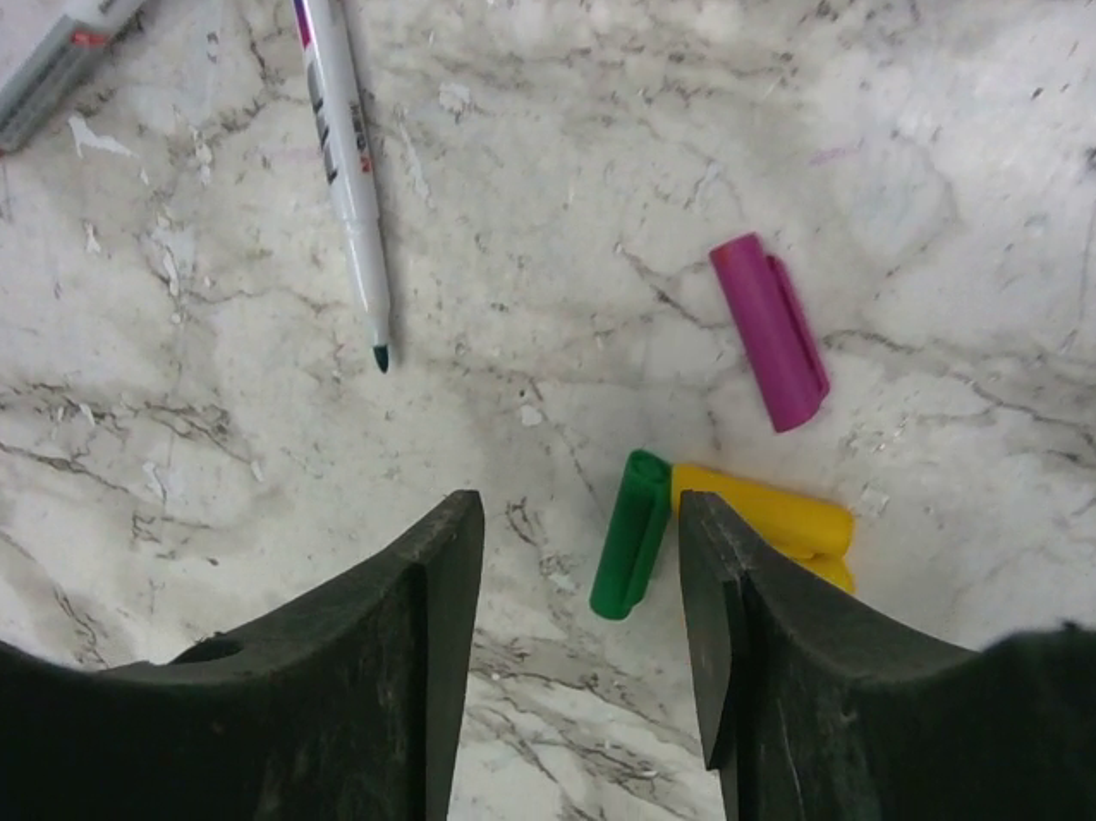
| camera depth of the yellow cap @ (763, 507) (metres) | 0.169 |
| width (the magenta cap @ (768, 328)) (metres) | 0.015 |
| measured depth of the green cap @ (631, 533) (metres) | 0.176 |
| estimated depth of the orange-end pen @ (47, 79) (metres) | 0.182 |
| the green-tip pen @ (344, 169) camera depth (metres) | 0.164 |
